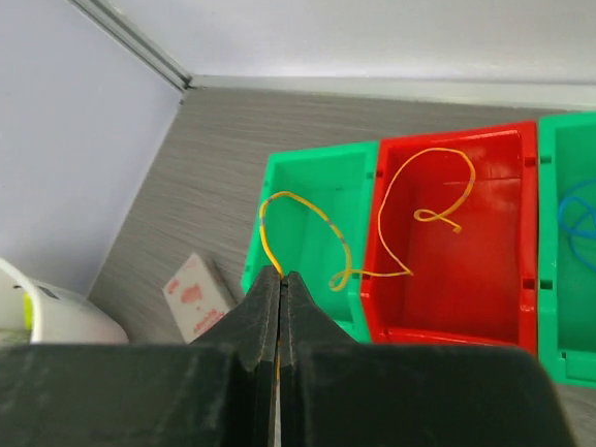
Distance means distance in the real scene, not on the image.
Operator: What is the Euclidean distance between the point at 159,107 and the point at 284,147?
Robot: 32.7 centimeters.
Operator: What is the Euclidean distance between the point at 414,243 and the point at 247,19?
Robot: 33.9 centimeters.
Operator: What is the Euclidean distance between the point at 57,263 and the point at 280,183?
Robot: 46.2 centimeters.
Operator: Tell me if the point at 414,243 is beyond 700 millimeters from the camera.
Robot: No.
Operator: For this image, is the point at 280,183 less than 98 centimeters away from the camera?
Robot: Yes.
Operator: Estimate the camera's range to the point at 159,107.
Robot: 72.8 centimeters.
